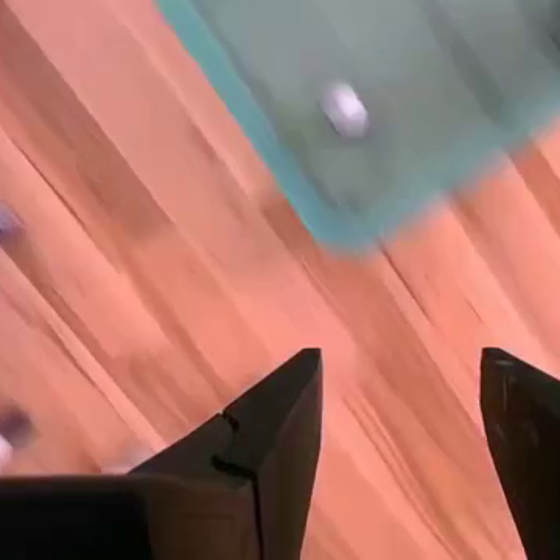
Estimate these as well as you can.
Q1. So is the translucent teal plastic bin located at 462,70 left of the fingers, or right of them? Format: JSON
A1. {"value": "right"}

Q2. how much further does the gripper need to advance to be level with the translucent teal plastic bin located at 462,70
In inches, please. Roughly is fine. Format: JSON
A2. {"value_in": 8}

